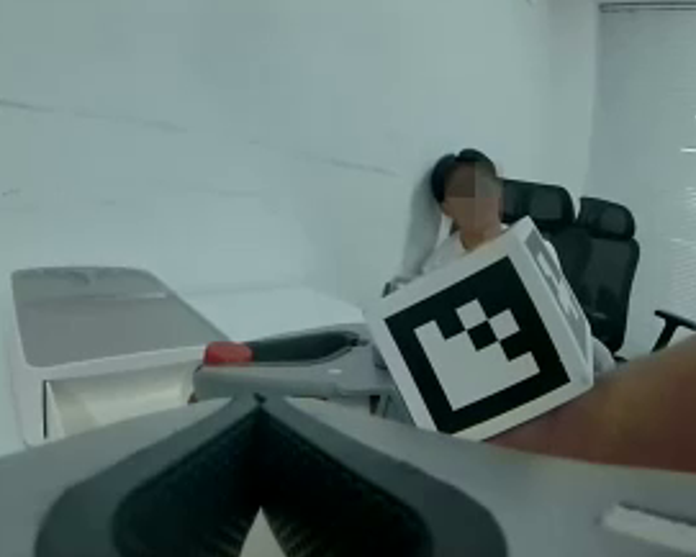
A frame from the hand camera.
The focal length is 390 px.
Question: Which would the camera see as farther away: the surface at [258, 227] or the box at [91, 337]? Tell me briefly.
Answer: The surface at [258, 227], by depth.

Question: What's the z-distance of the surface at [312, 83] from the camera (centimeters)? Answer in a sentence.
Answer: It's roughly 77.9 cm from the lens.

Question: If I'm looking through this camera, how far away is the surface at [68, 391] (centimeters)? Tell me briefly.
Answer: Around 27.1 cm.

Question: How much farther into the scene does the surface at [183, 242] lie than the surface at [8, 381] (centimeters)? Answer in a sentence.
Answer: The surface at [183, 242] is farther by 33.6 cm.

Question: Which one is farther, camera-wise: the surface at [414, 111] or the surface at [16, 111]? Answer in a sentence.
Answer: The surface at [414, 111], it's more distant.

